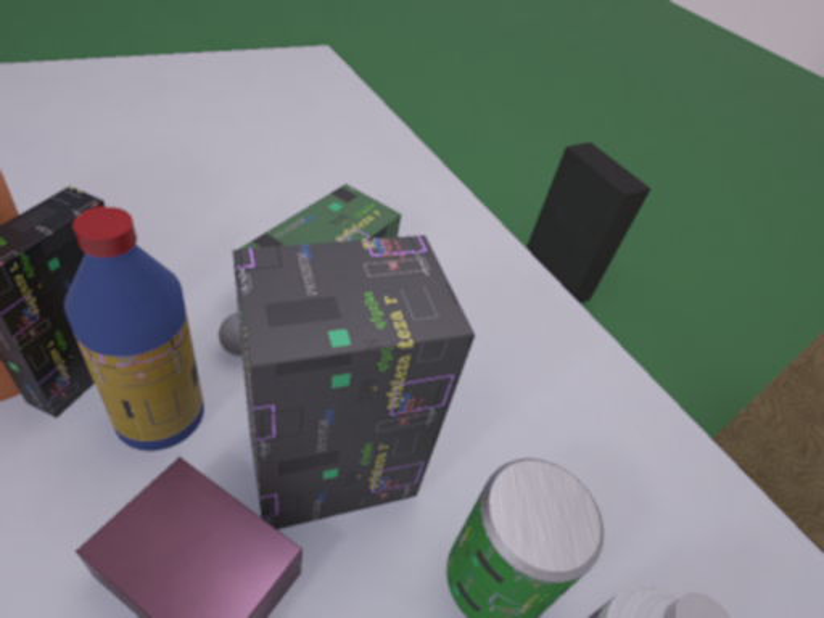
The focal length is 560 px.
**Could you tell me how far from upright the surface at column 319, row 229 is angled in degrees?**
90 deg

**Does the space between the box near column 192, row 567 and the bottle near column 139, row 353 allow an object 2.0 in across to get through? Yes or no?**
no

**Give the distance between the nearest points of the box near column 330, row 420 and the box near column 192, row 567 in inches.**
0.2 in

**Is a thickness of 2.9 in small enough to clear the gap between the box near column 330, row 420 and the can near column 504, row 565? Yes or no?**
no

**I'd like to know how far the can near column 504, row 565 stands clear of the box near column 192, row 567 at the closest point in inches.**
4.0 in

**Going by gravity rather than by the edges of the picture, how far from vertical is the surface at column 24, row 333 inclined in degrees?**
0 deg

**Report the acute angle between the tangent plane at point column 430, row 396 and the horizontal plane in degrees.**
90 deg

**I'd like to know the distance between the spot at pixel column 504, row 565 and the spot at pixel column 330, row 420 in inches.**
4.9 in

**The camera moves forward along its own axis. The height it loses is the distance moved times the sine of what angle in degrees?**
45 deg

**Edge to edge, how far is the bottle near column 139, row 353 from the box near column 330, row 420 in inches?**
1.5 in

